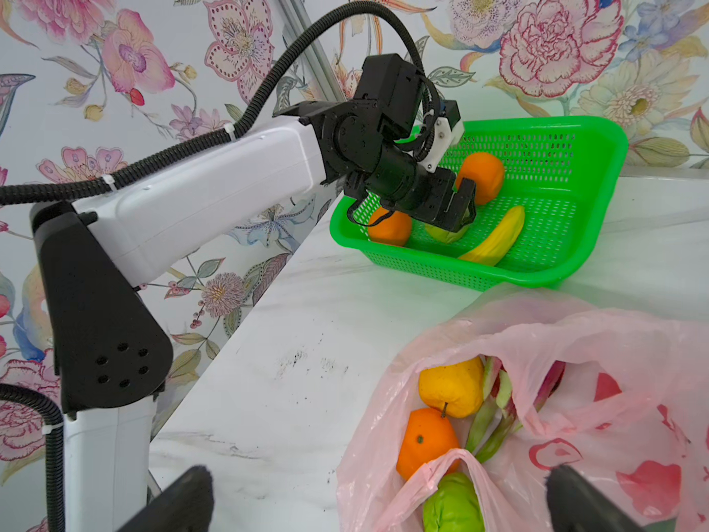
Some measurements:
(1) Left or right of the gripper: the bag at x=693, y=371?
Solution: right
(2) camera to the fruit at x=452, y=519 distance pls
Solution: ~0.298 m
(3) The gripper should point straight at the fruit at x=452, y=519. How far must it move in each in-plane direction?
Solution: right: 0.070 m and down: 0.214 m
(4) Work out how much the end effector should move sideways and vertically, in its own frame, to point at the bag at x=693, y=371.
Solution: right: 0.223 m and down: 0.066 m
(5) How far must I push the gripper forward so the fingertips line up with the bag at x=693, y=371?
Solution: ~0.124 m
